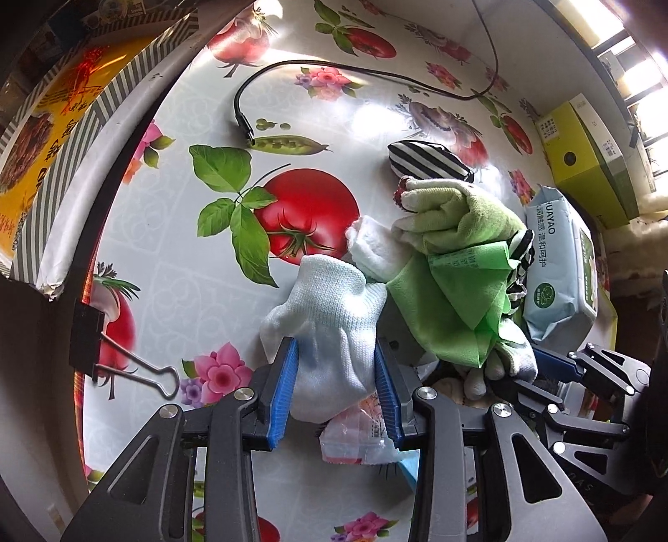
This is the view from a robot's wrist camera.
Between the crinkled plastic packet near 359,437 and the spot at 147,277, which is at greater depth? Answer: the spot at 147,277
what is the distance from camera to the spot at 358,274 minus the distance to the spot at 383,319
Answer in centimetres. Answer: -4.6 centimetres
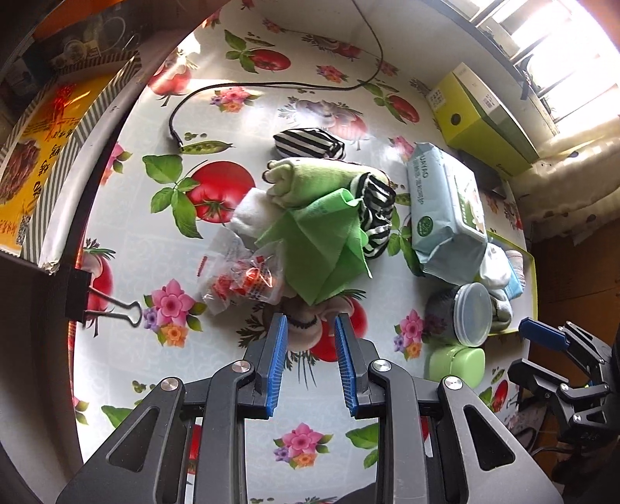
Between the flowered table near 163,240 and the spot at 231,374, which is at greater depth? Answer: the flowered table near 163,240
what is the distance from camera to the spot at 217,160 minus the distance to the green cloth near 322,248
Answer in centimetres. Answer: 2.9 centimetres
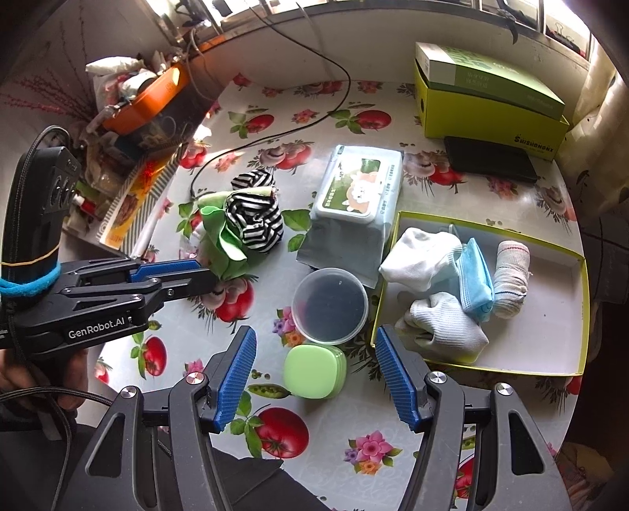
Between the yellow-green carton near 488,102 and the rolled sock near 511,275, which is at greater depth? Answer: the yellow-green carton
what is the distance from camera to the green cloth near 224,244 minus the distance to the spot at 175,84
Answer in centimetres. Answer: -12.9 centimetres
